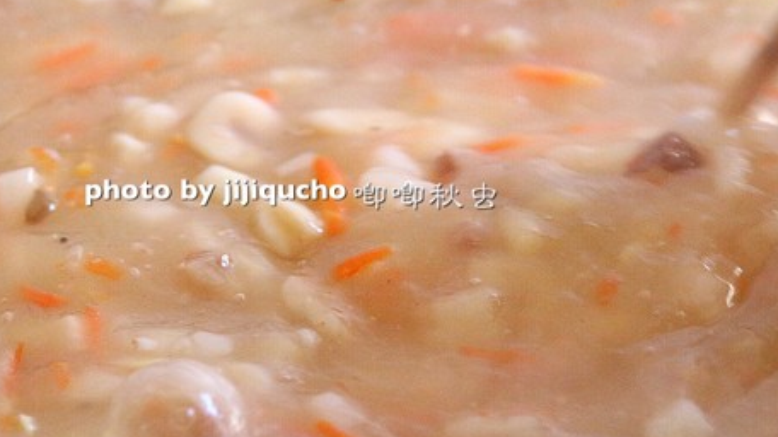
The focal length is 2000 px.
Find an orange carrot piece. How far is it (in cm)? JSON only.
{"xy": [557, 75], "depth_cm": 41.0}
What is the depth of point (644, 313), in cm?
34.9
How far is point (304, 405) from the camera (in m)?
0.33
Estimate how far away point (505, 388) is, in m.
0.34
